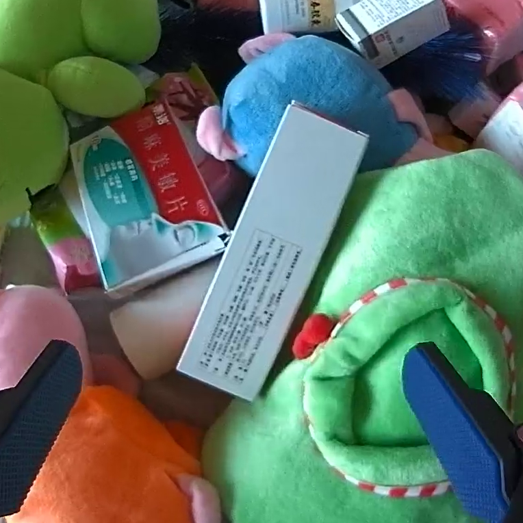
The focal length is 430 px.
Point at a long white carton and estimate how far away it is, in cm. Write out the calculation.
Position in the image: (278, 258)
Edge pixels: (214, 387), (329, 120)
Apparent span = sqrt((329 - 214)^2 + (387 - 120)^2) = 291 px
Physical span: about 13.1 cm
Depth = focal length * physical span / apparent span = 430 * 13.1 / 291 = 19.4 cm
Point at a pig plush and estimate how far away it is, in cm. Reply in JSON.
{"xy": [86, 477], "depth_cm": 15.5}
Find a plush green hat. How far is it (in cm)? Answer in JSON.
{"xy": [387, 374], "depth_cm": 15.5}
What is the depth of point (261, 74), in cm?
21.3
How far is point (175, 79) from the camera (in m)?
0.277
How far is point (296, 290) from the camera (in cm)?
18.4
